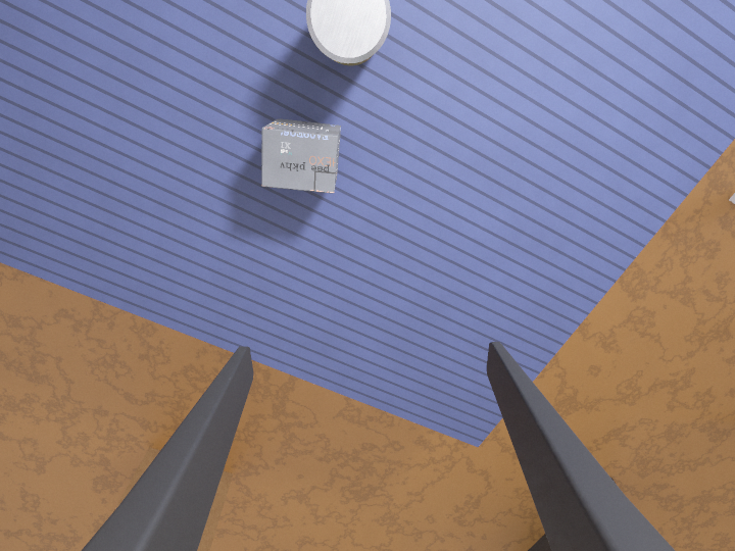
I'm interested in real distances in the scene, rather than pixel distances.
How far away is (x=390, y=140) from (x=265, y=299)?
0.258 metres

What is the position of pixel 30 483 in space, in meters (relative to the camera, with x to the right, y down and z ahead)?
(-1.551, 0.955, 1.994)

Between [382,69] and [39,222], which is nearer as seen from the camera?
[382,69]

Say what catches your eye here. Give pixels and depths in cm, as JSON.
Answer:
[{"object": "box", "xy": [300, 155], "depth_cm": 40.6}, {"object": "can", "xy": [348, 28], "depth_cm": 33.7}]

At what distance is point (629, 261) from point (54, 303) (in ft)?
6.012

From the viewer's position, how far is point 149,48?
44.6cm

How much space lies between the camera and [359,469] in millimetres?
2012

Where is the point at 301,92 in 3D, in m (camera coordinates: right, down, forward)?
(-0.071, -0.198, 0.467)

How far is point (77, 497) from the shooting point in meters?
2.041

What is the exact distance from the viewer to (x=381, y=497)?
2094 millimetres

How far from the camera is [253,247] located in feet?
1.775

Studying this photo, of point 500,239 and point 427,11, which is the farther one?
point 500,239

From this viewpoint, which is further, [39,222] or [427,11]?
[39,222]

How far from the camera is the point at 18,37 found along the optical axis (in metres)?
0.439

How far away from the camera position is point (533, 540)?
2.260 metres

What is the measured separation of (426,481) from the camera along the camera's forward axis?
6.739 feet

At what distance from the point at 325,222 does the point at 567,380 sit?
5.401 ft

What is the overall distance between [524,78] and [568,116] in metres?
0.068
